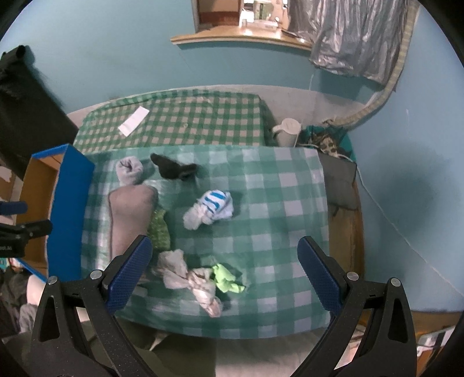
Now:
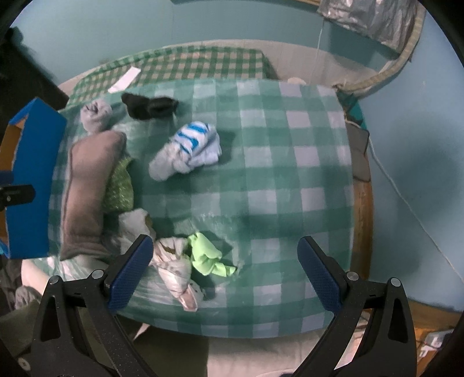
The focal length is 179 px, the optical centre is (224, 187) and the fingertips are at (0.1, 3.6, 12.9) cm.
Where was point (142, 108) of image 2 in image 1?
[173, 172]
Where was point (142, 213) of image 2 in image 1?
[180, 252]
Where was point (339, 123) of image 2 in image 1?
[319, 179]
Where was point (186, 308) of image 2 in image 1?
[212, 315]
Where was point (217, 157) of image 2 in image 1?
[231, 213]
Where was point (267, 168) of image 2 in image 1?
[265, 219]
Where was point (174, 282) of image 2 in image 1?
[204, 297]
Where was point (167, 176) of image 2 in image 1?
[197, 227]
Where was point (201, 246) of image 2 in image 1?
[222, 272]
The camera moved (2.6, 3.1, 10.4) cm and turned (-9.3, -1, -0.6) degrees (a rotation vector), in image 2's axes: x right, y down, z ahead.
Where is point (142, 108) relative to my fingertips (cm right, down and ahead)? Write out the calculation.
Match in image 1: (173, 172)
Lens distortion: too large to triangulate
Depth by eye ≈ 22.8 cm
Right of the camera ≈ -12.2 cm
Down from the camera ≈ -11.7 cm
From the fingertips = (right, down, depth) - fingertips = (-12.2, -11.7, 22.8) - (0.1, 3.6, 12.9) = (-12.3, -15.3, 9.9) cm
Between the fingers? no
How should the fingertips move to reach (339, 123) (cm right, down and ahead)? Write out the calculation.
Match in image 1: (319, 179)
Lens distortion: too large to triangulate
Depth by eye ≈ 23.0 cm
Right of the camera ≈ 18.4 cm
Down from the camera ≈ -10.2 cm
From the fingertips = (right, down, depth) - fingertips = (18.4, -10.2, 23.0) - (0.1, 3.6, 12.9) = (18.3, -13.8, 10.1) cm
Between the fingers? no
